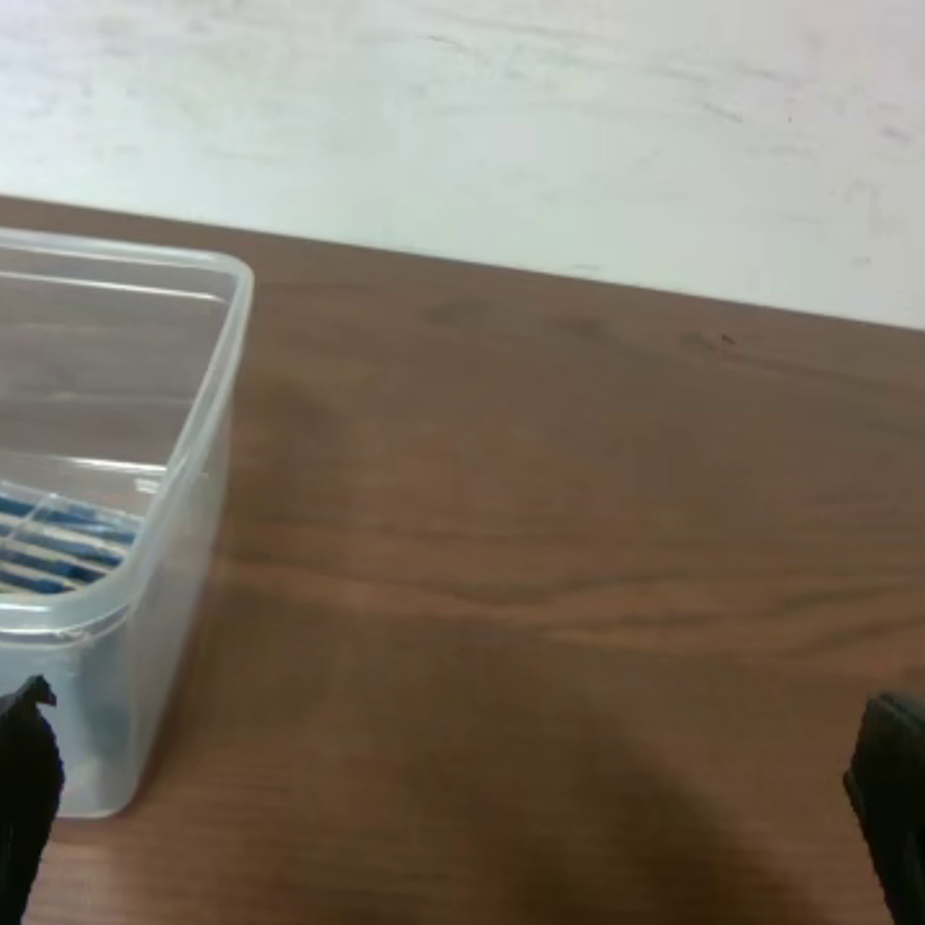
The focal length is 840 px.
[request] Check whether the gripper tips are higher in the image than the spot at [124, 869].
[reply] yes
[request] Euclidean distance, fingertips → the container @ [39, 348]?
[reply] 28.8 centimeters
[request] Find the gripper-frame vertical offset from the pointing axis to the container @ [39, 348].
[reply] 2.4 centimeters down
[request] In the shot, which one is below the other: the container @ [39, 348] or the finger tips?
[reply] the finger tips
